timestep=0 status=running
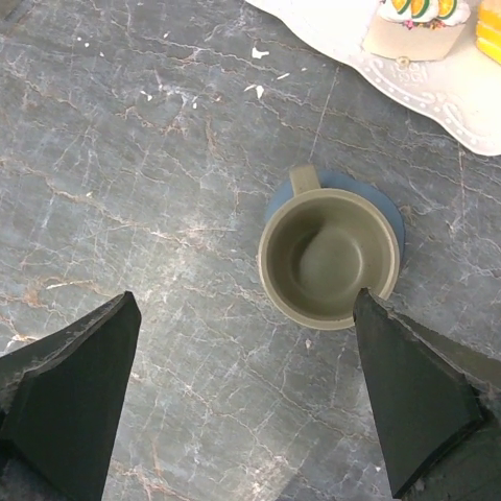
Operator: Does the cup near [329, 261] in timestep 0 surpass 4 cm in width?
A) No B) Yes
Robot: B
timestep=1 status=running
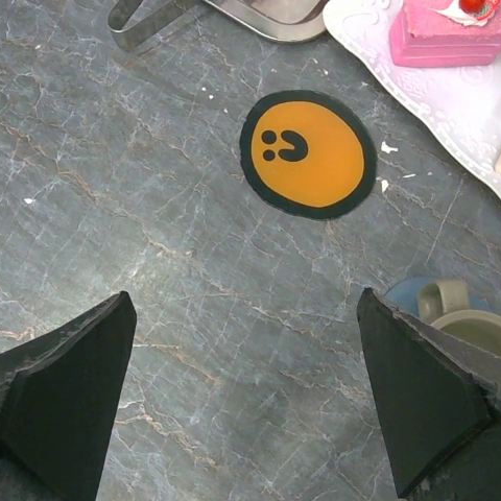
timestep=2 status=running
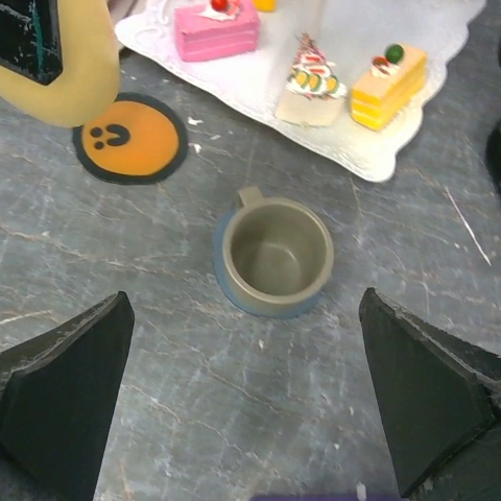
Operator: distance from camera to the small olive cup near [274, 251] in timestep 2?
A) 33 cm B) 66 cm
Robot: A
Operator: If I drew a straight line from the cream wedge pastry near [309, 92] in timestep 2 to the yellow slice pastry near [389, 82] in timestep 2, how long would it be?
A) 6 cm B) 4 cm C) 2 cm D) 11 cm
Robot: A
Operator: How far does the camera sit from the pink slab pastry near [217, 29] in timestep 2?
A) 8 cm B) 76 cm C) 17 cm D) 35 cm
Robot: D
